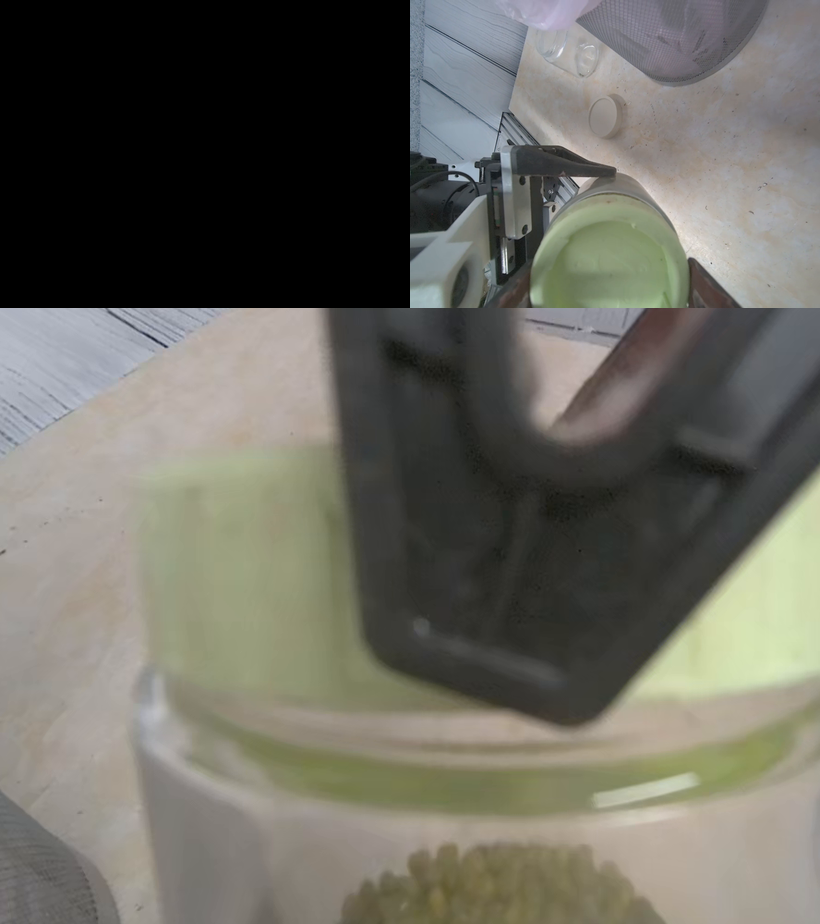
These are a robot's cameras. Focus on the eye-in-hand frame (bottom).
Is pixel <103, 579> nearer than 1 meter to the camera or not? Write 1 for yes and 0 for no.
1
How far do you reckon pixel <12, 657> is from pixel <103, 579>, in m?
About 0.063 meters, straight-line.
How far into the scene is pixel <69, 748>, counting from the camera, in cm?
34.6 centimeters or so.
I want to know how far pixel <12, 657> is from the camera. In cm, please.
I'd estimate 39.8 centimeters.
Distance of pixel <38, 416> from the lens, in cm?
Its depth is about 58.8 centimeters.
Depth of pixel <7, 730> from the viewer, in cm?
It's roughly 36.3 centimeters from the lens.
